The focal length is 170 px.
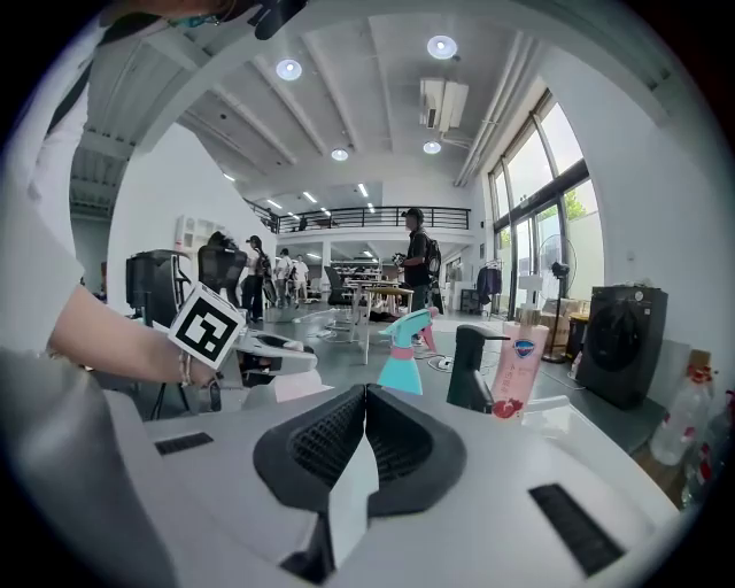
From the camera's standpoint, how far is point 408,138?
4593 millimetres

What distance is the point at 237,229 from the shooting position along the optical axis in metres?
3.32

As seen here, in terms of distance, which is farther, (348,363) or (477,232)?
(477,232)

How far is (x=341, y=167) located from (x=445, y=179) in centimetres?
395.7

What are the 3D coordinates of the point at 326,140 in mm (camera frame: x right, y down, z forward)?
(-1468, -5554, 4827)

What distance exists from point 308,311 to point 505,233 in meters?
5.67

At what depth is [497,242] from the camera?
14.117ft

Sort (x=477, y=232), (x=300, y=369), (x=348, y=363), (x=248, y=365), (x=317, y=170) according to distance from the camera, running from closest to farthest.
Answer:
(x=248, y=365) → (x=300, y=369) → (x=348, y=363) → (x=477, y=232) → (x=317, y=170)

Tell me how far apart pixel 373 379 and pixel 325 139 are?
728.8 cm

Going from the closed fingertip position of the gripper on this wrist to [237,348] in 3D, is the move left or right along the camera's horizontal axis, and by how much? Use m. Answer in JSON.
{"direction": "left", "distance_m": 0.139}

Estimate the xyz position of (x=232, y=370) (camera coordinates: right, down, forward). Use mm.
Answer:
(-152, 82, 157)

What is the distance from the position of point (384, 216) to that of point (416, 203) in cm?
126.9

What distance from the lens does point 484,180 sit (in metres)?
4.31

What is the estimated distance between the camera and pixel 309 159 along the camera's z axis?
571.0 centimetres

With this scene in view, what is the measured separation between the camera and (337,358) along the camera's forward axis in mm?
1688

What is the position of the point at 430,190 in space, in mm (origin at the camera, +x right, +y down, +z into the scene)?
(2282, -3952, 5603)

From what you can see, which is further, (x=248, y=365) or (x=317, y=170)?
(x=317, y=170)

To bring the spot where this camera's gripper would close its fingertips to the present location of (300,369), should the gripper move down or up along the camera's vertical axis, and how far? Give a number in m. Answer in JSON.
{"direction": "down", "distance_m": 0.048}

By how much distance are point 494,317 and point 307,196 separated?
8.02 meters

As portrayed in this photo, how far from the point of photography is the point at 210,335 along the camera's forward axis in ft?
0.45

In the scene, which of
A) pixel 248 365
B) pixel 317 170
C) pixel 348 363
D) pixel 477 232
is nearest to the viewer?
pixel 248 365

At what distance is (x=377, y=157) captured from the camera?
5570 millimetres

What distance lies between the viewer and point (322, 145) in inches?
191.82

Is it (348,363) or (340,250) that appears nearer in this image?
(348,363)

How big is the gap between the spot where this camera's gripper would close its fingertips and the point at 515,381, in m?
0.24

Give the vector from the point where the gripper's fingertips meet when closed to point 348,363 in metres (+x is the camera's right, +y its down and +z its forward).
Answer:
(-0.182, 0.588, 1.501)

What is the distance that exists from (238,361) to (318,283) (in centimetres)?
664.5
